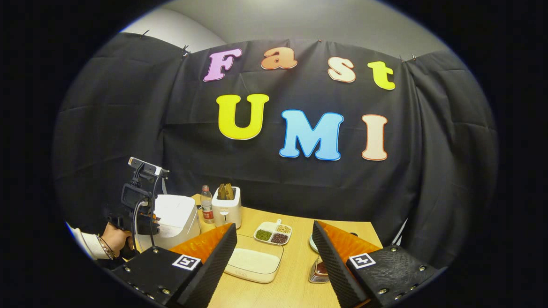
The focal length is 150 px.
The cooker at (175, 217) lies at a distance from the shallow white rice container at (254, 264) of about 31 cm.
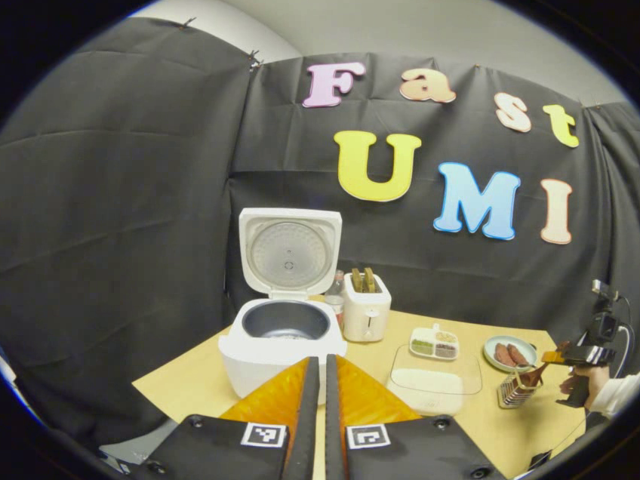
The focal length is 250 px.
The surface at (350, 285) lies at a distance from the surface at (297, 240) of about 28 cm.
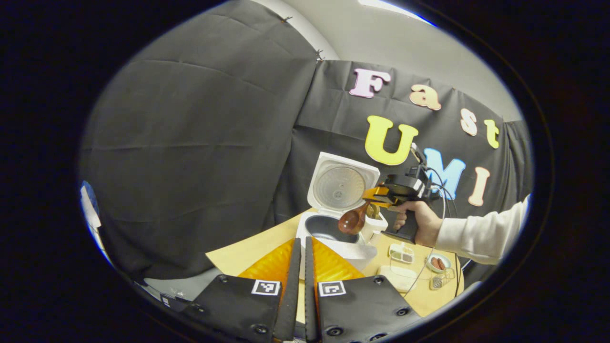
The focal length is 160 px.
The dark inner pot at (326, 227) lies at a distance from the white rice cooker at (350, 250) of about 25 cm.
